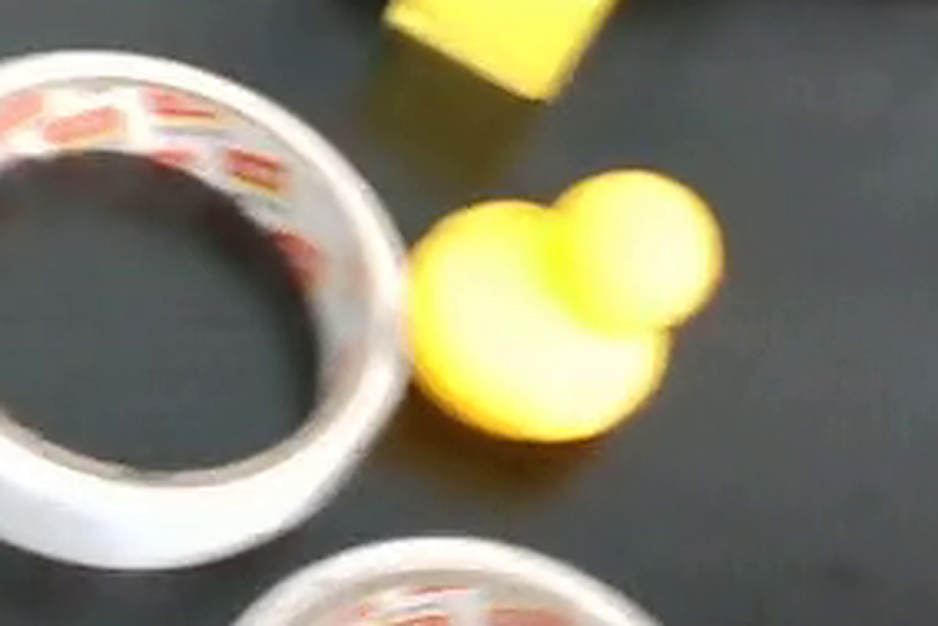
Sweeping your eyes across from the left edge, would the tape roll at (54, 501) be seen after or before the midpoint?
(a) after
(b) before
b
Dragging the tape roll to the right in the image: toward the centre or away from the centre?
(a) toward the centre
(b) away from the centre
a
